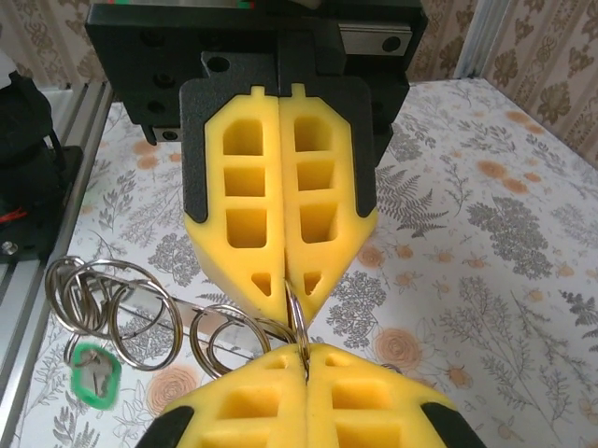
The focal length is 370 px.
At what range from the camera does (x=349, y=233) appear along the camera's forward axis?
0.097 meters

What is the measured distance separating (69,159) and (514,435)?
1.901 feet

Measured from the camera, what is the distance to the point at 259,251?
0.093m

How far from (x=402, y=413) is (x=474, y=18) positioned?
85.7 centimetres

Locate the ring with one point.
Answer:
(296,322)

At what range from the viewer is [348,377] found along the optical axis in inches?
2.85

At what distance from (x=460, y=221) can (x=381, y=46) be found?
1.189 feet

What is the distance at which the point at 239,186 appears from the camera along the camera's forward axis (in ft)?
0.325

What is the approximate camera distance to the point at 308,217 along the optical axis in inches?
3.93

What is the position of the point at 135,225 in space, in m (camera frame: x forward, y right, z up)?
(0.420, -0.193, -0.002)

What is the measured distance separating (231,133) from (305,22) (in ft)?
0.144

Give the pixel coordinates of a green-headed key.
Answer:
(94, 385)

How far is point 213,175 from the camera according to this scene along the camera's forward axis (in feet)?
0.307

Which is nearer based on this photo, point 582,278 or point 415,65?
point 582,278

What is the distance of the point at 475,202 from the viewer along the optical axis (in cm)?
46.7

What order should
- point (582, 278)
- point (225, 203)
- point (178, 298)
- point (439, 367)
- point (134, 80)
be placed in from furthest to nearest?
point (582, 278) → point (178, 298) → point (439, 367) → point (134, 80) → point (225, 203)

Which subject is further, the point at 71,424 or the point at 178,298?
the point at 178,298

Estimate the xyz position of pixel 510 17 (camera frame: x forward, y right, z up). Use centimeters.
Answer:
(68.6, 39.8, 39.3)

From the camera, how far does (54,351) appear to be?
31.4 centimetres
